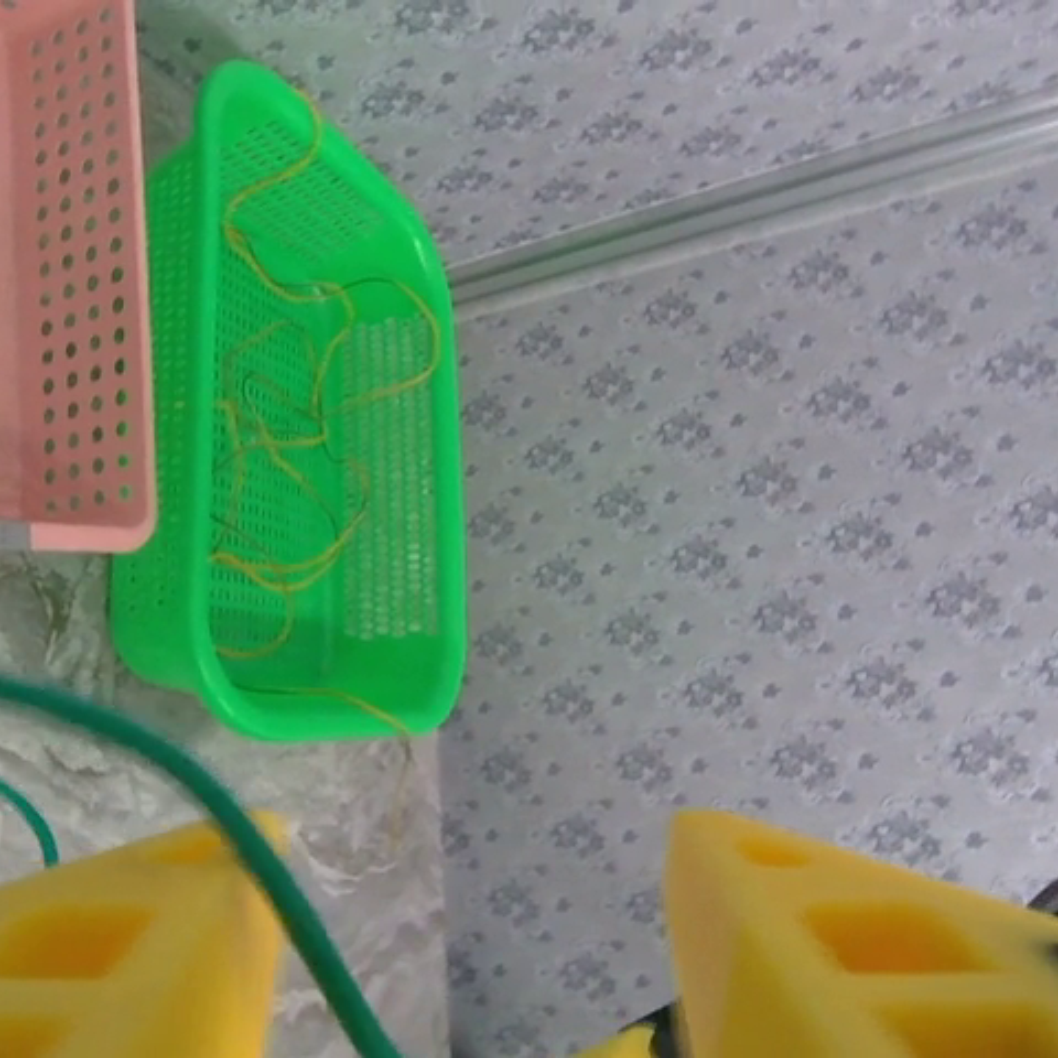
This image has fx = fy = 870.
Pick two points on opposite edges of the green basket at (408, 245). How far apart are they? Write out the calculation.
Real size ≈ 37.3 cm
Edges: (287, 84), (287, 739)
Size in the image = 739 − 84 = 655 px
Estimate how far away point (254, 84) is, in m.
0.479
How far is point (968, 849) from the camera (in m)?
0.626
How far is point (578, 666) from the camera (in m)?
0.782
